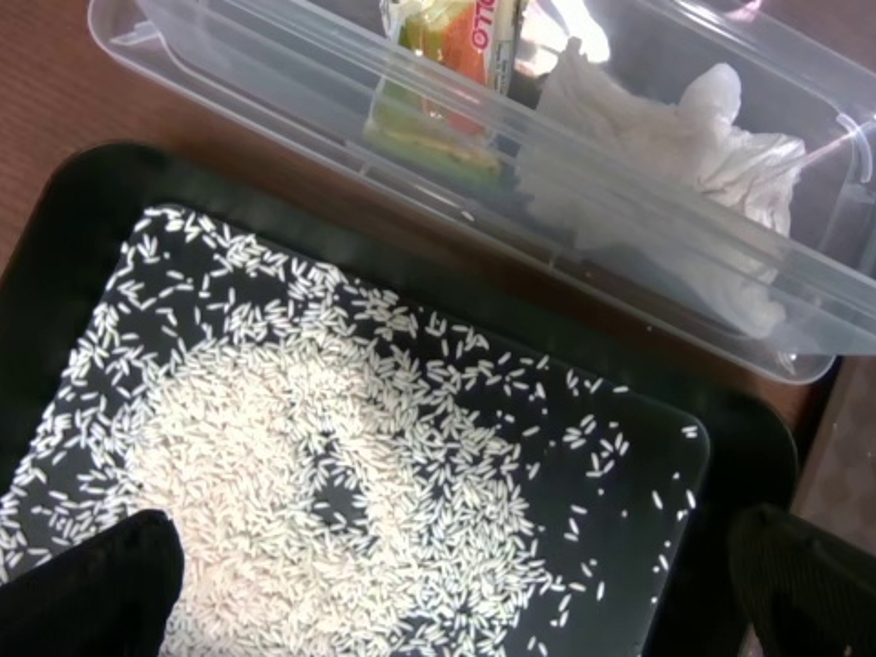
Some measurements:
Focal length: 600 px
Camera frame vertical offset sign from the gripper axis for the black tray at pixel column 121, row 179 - Up.
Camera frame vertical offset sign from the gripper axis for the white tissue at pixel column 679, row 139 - Up.
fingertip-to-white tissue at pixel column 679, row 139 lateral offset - Right by 8.3 centimeters.
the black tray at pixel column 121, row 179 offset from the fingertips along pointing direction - 14.1 centimeters.
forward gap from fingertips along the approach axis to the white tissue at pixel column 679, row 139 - 15.1 centimeters.
